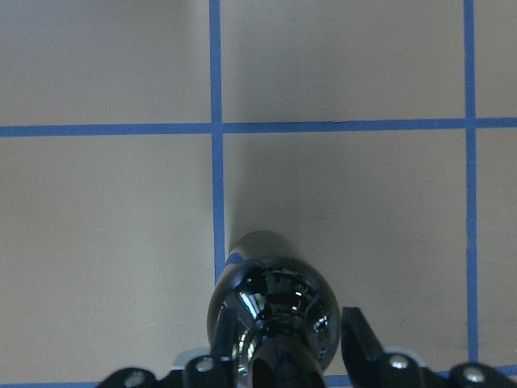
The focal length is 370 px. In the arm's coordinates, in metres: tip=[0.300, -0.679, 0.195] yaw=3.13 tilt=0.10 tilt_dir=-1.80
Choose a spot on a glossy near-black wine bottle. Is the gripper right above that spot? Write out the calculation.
Glossy near-black wine bottle: pixel (270, 304)
Spot straight below the gripper: (289, 329)
Offset right in the image ≈ -0.007 m
Offset up in the image ≈ 0.006 m
Image right, in the arm's axes = (cos(yaw), sin(yaw)) = (cos(3.13), sin(3.13)) = (-1.000, 0.012)
Image up, in the arm's axes = (-sin(yaw), cos(yaw)) = (-0.012, -1.000)
Move = offset right · image right + offset up · image up = -0.007 · (-1.000, 0.012) + 0.006 · (-0.012, -1.000) = (0.007, -0.006) m
Target = tip + move = (0.300, -0.679) + (0.007, -0.006) = (0.307, -0.685) m
Distance to move = √(0.007² + (-0.006)²) = 0.009 m
Lined up (within 0.02 m)? 0.009 < 0.02, so yes
